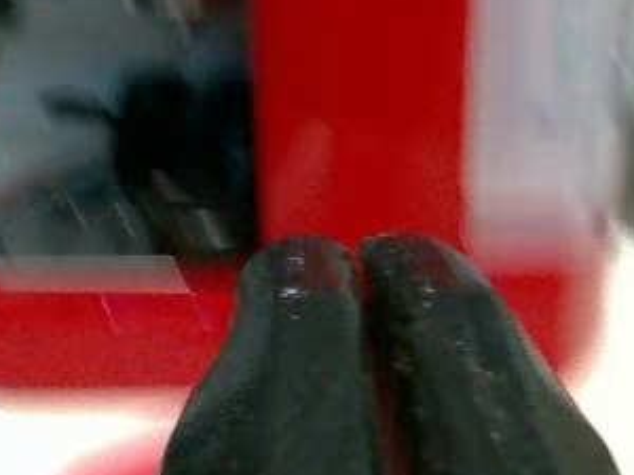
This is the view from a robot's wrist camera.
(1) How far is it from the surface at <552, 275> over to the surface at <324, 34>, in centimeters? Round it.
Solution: About 11 cm, straight-line.
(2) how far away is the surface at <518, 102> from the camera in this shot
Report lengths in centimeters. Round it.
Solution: The depth is 27 cm.
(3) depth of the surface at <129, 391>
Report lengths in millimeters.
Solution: Close to 301 mm.
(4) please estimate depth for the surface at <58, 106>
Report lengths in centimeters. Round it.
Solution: 48 cm, roughly.
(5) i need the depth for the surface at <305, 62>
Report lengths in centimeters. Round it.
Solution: 27 cm.
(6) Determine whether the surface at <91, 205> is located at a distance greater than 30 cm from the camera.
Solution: Yep.
